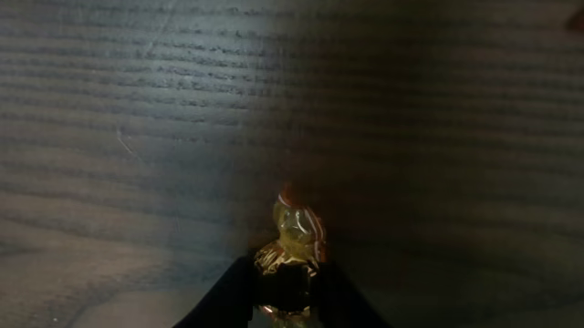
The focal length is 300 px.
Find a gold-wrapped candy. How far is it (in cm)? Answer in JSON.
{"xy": [295, 253], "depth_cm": 8.6}
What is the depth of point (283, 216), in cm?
9.1
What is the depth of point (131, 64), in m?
0.084
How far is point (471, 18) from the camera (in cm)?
7.8
